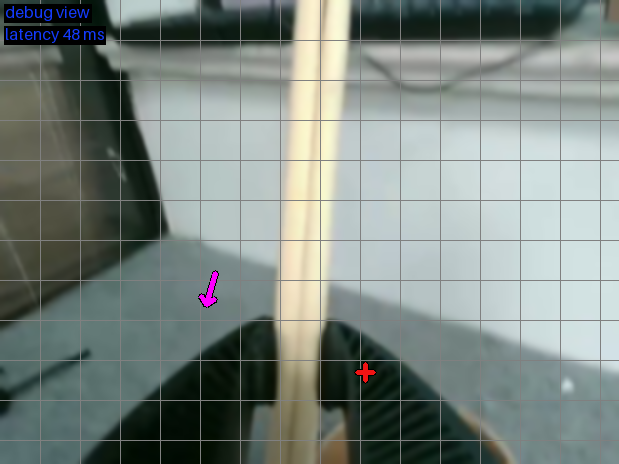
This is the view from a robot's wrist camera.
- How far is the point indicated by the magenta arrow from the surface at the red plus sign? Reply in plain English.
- 0.50 meters or so.
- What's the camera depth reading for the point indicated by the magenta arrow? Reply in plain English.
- 0.60 meters.
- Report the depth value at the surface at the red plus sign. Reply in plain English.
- Approximately 0.11 meters.
